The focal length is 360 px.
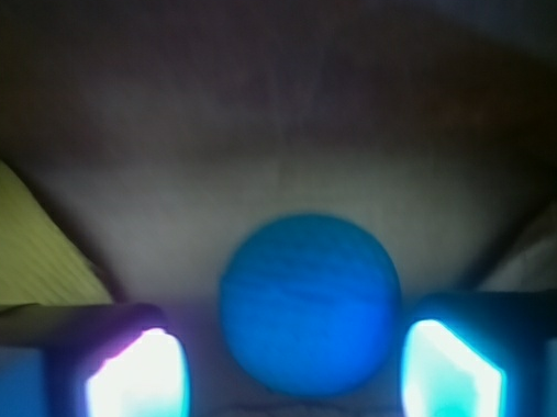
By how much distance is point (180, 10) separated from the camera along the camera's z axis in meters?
0.07

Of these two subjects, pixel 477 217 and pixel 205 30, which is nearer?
pixel 205 30

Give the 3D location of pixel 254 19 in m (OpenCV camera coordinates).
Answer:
(-0.005, -0.037, 0.069)

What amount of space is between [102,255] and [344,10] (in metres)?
0.08

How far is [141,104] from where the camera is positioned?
83 mm

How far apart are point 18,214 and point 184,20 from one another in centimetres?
5.9

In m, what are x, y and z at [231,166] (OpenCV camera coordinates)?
(-0.012, -0.011, 0.094)

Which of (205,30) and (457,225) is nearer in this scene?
(205,30)

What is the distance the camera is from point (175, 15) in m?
0.07

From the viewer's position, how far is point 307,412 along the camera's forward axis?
0.318 feet

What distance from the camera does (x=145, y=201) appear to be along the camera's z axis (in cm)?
9.5

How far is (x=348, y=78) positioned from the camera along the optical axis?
3.21 inches

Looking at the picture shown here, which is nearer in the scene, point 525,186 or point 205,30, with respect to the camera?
point 205,30

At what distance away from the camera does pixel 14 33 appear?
65 mm

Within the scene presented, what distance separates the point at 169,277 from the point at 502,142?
95 millimetres

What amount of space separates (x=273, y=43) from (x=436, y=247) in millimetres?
69

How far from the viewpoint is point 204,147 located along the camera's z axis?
0.298 feet

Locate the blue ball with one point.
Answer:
(309, 304)
